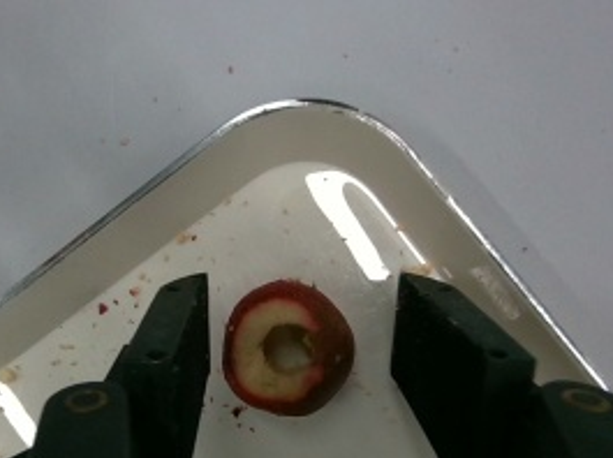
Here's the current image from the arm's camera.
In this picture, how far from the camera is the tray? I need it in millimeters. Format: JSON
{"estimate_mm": 126}
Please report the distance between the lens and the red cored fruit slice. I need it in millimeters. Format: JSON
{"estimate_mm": 106}
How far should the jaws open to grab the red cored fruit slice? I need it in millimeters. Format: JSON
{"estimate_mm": 27}
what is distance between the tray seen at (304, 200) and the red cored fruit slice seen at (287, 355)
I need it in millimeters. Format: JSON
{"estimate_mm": 41}
